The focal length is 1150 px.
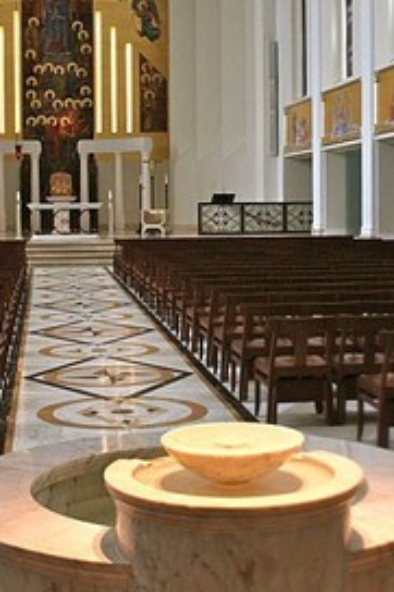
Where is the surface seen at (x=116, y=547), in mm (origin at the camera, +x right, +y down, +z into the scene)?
(-227, 708, 3277)

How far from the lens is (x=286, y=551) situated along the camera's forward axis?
2.95 m

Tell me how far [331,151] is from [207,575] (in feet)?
73.3

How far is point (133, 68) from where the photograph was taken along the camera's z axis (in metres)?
34.8

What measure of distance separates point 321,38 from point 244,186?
317 inches

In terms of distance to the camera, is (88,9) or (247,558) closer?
(247,558)

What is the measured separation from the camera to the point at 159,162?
3442 centimetres

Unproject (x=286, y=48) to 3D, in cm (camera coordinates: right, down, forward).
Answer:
(221, -611, 2828)

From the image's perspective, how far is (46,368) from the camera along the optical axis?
386 inches

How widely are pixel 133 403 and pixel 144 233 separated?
20707mm

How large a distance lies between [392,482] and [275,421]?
325 centimetres

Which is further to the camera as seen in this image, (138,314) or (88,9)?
(88,9)

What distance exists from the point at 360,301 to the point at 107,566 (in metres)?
5.60

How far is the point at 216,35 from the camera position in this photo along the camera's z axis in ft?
109

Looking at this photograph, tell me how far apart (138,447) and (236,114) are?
28654 millimetres

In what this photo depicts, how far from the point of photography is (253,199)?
31103 mm

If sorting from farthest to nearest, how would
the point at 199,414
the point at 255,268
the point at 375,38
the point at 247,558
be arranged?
the point at 375,38, the point at 255,268, the point at 199,414, the point at 247,558

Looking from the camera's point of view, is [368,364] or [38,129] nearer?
[368,364]

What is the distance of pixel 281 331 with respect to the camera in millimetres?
7343

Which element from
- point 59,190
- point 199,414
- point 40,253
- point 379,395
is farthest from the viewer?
point 59,190

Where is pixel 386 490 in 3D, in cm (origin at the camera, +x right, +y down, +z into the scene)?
(63, 65, 388)

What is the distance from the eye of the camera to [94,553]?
127 inches

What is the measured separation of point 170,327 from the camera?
12.9 meters
